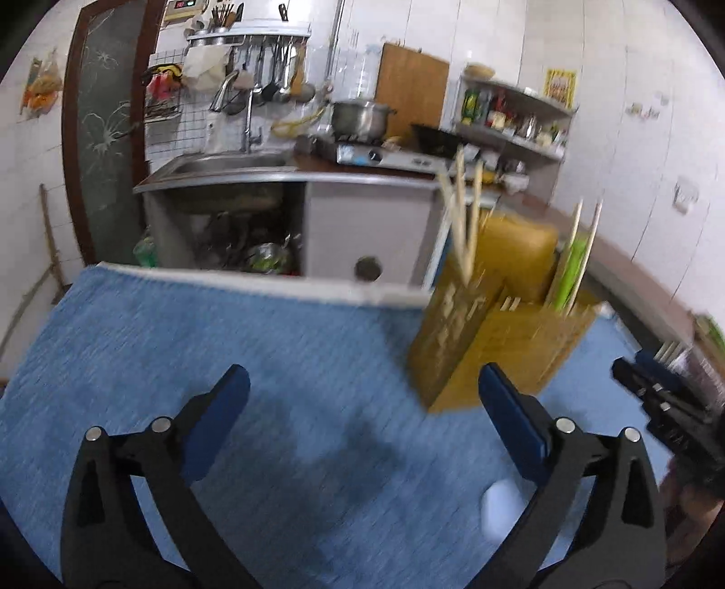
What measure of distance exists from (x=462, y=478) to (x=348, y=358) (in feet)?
0.527

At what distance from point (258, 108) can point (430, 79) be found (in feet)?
3.201

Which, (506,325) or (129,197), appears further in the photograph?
(129,197)

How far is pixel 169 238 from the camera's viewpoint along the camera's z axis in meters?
0.906

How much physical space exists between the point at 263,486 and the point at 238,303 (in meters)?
0.215

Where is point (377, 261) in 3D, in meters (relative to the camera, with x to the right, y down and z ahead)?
(0.072, -0.126, 1.278)

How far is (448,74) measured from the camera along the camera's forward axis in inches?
49.43

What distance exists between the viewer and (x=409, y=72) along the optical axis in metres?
1.202

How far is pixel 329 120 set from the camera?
125.5 centimetres

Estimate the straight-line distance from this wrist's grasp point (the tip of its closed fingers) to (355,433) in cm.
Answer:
11.7

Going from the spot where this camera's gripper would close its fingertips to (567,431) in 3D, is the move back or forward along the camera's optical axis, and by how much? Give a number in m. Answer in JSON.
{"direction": "back", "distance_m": 0.072}

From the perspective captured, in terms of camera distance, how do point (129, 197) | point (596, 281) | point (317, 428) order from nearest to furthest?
1. point (317, 428)
2. point (596, 281)
3. point (129, 197)

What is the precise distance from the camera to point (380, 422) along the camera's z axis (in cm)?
22.2

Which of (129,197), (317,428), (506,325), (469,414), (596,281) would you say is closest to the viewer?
(506,325)

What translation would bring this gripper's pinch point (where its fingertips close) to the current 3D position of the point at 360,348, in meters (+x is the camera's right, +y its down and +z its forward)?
(-0.001, 0.028, 0.160)

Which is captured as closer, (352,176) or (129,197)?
(352,176)

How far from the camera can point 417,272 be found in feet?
4.556

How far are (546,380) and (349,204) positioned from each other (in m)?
0.935

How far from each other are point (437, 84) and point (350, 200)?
1.027m

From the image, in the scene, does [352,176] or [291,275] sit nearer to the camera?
[352,176]

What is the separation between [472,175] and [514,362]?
1.198 meters

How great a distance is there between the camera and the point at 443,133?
112.1cm

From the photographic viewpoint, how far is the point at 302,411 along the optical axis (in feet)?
0.720

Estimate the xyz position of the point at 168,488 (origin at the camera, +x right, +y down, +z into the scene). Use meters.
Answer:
(-0.044, 0.045, 0.040)

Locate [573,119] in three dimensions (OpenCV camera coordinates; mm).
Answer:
(1294, -1033, 1096)

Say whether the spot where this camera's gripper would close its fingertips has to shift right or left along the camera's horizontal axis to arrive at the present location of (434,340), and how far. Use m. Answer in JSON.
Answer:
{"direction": "right", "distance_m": 0.062}

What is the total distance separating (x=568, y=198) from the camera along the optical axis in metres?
1.296
